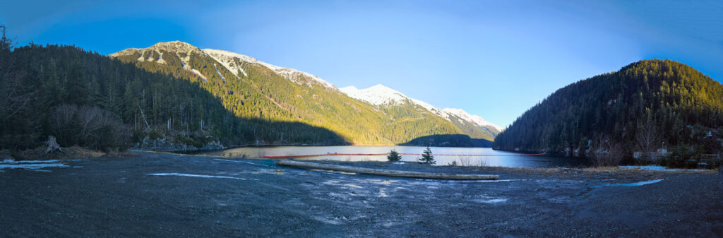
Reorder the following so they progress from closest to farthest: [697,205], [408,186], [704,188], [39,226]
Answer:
1. [39,226]
2. [697,205]
3. [704,188]
4. [408,186]

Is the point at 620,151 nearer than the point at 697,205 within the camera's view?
No

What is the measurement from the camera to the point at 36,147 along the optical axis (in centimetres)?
2072

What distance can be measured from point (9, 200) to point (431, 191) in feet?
43.6

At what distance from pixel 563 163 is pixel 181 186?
6000 centimetres

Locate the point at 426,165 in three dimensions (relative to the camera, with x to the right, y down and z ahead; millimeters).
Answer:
(5857, 4225, 27844)

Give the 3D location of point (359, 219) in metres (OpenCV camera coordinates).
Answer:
(-0.07, 2.79, 8.55)

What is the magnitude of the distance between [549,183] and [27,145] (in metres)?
32.2

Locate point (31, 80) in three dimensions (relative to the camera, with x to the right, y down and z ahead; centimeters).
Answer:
(-4000, -462, 3722)

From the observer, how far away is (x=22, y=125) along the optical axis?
815 inches

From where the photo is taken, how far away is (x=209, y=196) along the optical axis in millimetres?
10039

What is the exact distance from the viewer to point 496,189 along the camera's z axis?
14.6 m

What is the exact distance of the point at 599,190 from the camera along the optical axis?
40.3ft

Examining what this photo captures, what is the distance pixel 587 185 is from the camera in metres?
14.4

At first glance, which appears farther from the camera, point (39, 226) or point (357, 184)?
point (357, 184)

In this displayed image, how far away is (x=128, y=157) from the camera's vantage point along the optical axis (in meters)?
25.0

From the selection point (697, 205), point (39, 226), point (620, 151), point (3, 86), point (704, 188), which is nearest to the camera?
point (39, 226)

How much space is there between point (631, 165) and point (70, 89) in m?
74.9

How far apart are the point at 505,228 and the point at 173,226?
7.45 m

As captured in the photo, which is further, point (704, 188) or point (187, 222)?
point (704, 188)

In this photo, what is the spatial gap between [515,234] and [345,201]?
581 cm

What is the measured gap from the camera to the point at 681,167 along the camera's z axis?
85.9 feet

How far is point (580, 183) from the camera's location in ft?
50.6
